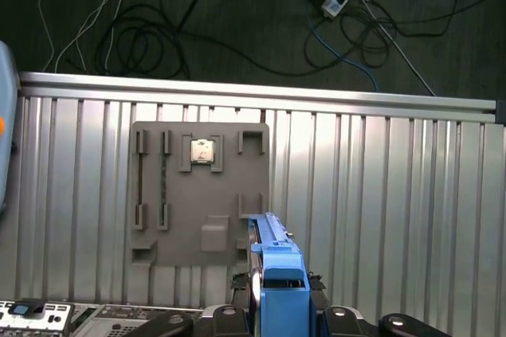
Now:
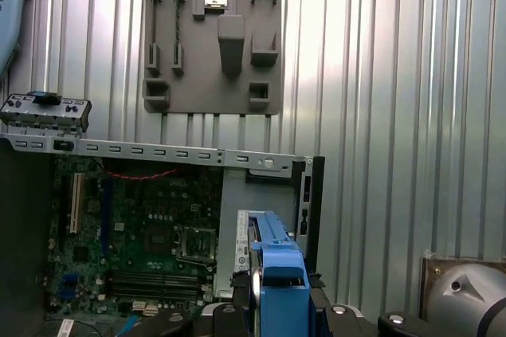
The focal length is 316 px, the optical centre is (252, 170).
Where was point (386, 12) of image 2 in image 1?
[373, 156]
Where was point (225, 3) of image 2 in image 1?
[211, 159]
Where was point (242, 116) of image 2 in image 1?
[230, 266]
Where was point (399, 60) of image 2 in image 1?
[387, 204]
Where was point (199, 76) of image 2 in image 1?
[186, 231]
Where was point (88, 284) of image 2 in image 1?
out of view
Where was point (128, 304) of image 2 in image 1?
out of view
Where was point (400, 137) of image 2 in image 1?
[388, 282]
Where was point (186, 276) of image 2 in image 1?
out of view
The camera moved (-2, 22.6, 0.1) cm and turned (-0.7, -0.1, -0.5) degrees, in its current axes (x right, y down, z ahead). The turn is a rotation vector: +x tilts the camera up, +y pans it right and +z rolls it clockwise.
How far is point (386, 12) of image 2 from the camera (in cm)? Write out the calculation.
In image 1: (373, 156)
Lens distortion: small
Without the rotation = (373, 156) rotated by (0.7, 0.1, 0.5) degrees = (374, 153)
Shift in y = 153 - 12 = 141 px
Pixels from centre = 153 - 170 = -17 px
Depth = (focal length × move down - pixels from centre × move ahead) / shift = (316 × 22.6 - (-17) × 0.1) / 141 = (7141.6 - (-1.7)) / 141 = 7143.3 / 141 = 50.7 cm
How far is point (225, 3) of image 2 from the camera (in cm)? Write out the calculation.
In image 1: (211, 159)
Lens distortion: small
Without the rotation = (211, 159) rotated by (0.7, 0.1, 0.5) degrees = (212, 155)
Shift in y = 155 - 3 = 152 px
Pixels from centre = 155 - 170 = -15 px
Depth = (focal length × move down - pixels from centre × move ahead) / shift = (316 × 22.6 - (-15) × 0.1) / 152 = (7141.6 - (-1.5)) / 152 = 7143.1 / 152 = 47.0 cm
